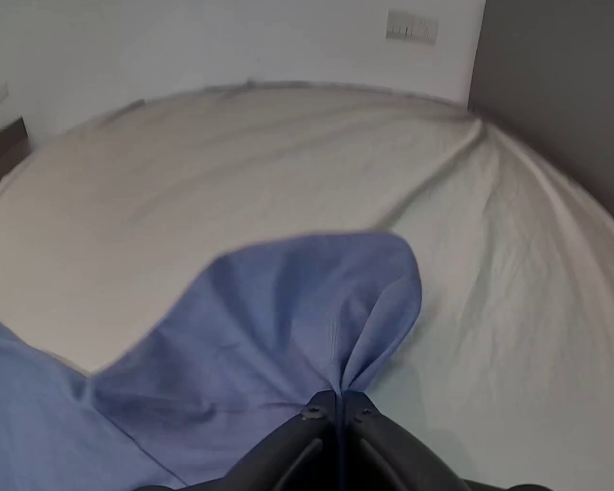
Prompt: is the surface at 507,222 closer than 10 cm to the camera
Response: No

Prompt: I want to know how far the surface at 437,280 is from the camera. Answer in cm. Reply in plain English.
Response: In this image, the depth of the surface at 437,280 is roughly 18.1 cm.

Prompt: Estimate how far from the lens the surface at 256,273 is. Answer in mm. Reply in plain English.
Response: From where the picture was taken, the surface at 256,273 is about 174 mm away.

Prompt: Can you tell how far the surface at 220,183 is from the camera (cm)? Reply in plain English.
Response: From the lens, the surface at 220,183 is about 30.0 cm away.

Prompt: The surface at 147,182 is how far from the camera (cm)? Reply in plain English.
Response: The z-distance from the camera to the surface at 147,182 is 32.7 cm.

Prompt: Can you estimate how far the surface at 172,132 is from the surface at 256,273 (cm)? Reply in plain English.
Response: In the real scene, the surface at 256,273 and the surface at 172,132 are separated by 48.2 cm, point to point.

